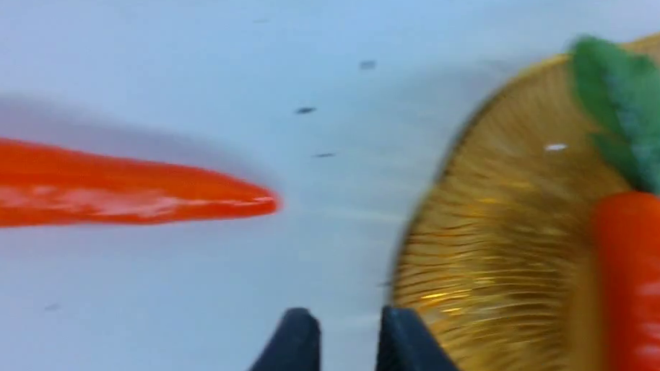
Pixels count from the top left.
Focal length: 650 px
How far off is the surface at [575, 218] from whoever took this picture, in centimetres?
It's about 26.8 centimetres away.

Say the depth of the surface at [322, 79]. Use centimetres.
Somewhere near 28.4 centimetres.

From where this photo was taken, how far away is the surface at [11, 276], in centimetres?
I'd say 27.5 centimetres.

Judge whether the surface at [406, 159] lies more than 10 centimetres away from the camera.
yes

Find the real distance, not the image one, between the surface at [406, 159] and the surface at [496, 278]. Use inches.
2.5 inches or so.

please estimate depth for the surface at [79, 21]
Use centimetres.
Its depth is about 28.1 centimetres.

